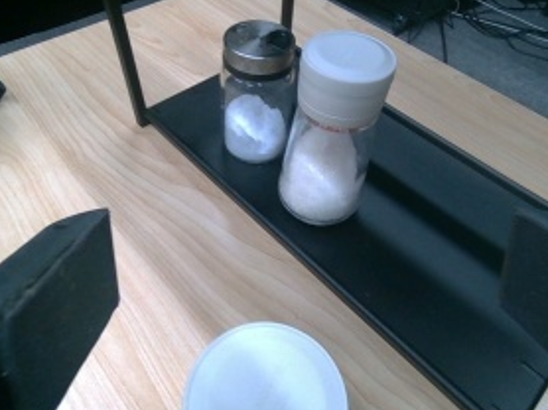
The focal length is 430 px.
the white lid at <347, 62>_width - 5.0 cm
the silver metal lid at <259, 42> est. width - 4.9 cm
Distance (the white lid at <347, 62>, the silver metal lid at <259, 42>) - 8.7 cm
